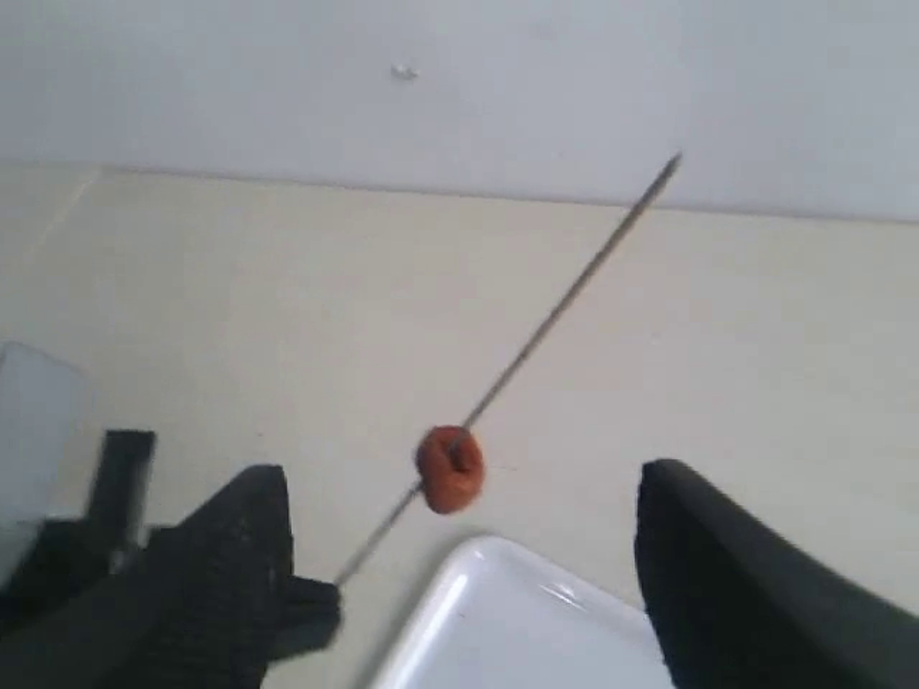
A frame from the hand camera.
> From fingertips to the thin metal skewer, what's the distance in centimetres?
38.8
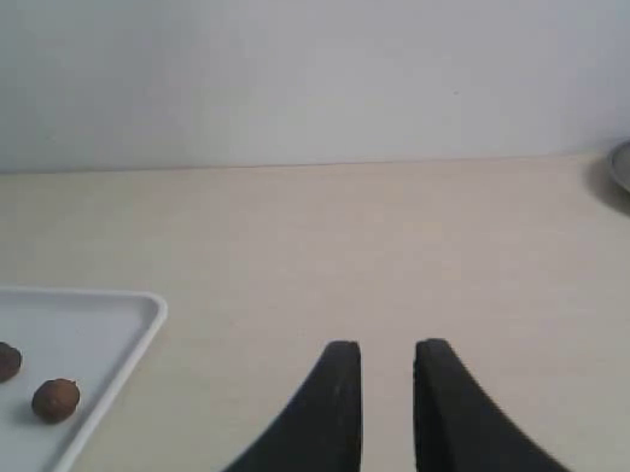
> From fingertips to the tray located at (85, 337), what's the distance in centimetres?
37.8
